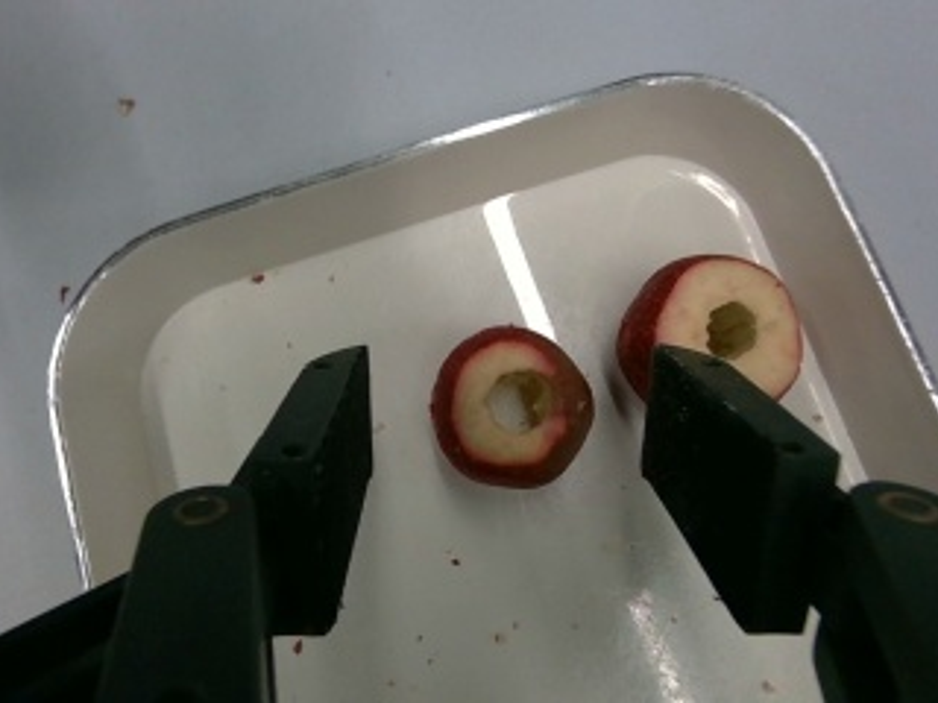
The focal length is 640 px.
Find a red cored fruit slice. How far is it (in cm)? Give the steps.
Pixel: (511, 393)
Edge pixels: (475, 479), (544, 340)
Size in pixels = sqrt((544 - 475)**2 + (479 - 340)**2) = 155 px
Real size ~ 2.7 cm
Depth = focal length * real size / size in pixels = 640 * 2.7 / 155 = 11.1 cm
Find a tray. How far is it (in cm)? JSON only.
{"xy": [529, 596], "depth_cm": 12.0}
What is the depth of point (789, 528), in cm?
6.5
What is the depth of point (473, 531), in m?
0.12
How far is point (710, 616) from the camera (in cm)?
11.8
